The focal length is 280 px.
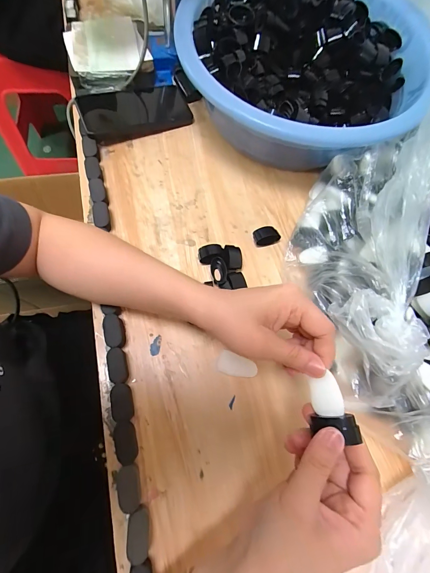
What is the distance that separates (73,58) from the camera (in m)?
0.415

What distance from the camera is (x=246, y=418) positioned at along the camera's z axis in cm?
30.7

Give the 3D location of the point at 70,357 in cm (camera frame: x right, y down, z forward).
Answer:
(-22.0, 10.9, 42.6)

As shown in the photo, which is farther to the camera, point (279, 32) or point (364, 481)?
point (279, 32)

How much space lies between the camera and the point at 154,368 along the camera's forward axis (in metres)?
0.316

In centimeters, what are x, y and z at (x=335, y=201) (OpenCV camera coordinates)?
(15.9, -11.2, 38.3)

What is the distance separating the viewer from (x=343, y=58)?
43.1cm

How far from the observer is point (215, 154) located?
16.94 inches

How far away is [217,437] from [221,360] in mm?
79

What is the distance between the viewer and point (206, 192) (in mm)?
401

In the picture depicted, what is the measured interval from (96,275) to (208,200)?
0.202 metres

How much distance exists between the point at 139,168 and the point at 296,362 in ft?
1.115

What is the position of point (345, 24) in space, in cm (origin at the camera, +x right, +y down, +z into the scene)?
(19.3, -39.2, 43.3)

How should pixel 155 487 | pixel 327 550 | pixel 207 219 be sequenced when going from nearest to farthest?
pixel 327 550 < pixel 155 487 < pixel 207 219

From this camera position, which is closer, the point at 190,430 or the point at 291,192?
the point at 190,430

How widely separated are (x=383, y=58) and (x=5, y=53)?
2.807 feet

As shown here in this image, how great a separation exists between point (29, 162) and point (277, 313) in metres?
1.143

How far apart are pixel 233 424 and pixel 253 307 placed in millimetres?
154

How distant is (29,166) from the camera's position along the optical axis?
3.286 ft

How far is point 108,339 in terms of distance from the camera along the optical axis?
0.994 ft

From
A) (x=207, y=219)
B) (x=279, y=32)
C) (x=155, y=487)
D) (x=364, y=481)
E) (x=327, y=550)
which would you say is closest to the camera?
(x=327, y=550)

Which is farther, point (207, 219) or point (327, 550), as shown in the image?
point (207, 219)

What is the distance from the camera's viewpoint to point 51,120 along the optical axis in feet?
4.538
